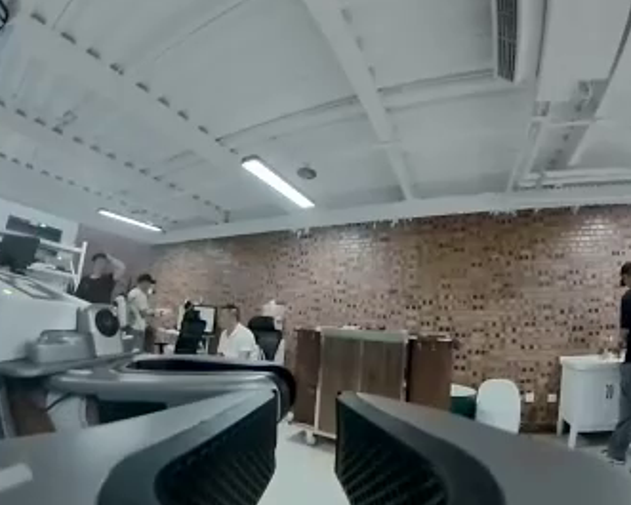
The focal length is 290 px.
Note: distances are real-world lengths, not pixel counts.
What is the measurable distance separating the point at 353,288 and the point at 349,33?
9.365 feet

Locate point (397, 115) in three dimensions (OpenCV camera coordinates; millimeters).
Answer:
(741, -1238, 2442)

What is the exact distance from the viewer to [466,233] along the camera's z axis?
328.7 centimetres

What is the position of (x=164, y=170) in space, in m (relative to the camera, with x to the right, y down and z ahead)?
(-2.048, -1.135, 3.612)

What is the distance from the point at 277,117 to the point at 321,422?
276.1 cm

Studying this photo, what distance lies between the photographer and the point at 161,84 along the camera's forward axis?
2101 mm

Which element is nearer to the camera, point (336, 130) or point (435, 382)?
point (435, 382)

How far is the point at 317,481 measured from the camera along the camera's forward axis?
1726 mm

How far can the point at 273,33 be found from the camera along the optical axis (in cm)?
168.4

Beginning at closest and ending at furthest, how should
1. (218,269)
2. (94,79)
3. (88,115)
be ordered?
(94,79)
(88,115)
(218,269)

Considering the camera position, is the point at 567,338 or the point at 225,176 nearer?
the point at 567,338

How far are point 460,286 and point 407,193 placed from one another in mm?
1311

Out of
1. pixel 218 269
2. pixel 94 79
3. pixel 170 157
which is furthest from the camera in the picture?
pixel 218 269

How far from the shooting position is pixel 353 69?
180.4 cm

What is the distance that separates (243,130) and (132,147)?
150.3cm

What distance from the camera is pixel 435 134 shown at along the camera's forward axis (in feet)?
8.59

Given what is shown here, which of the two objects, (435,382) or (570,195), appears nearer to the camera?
(435,382)

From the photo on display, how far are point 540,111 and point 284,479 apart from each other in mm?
3255

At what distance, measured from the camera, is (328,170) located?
3.47 m

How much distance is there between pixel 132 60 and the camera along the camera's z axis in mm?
1806

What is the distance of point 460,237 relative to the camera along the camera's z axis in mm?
3303

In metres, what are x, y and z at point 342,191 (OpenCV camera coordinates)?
(0.371, -0.847, 3.967)

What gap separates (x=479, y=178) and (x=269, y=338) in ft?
10.38
